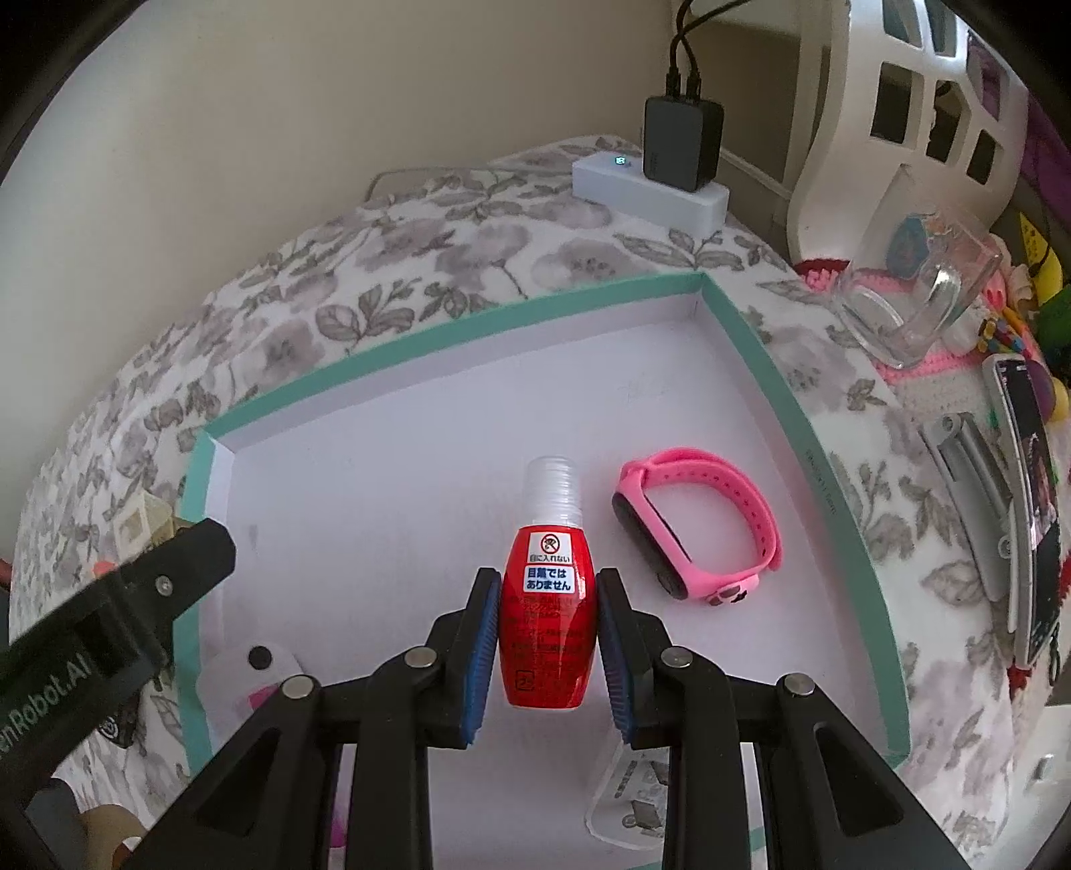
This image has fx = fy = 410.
Prompt: Would you be wrong to say the tray located at (362, 487) is in neither the centre nor the right of the picture?
Response: no

Prompt: In pixel coordinates where y counts downward from the top row, which of the pink wristband or the black plug charger has the larger y value?
Response: the pink wristband

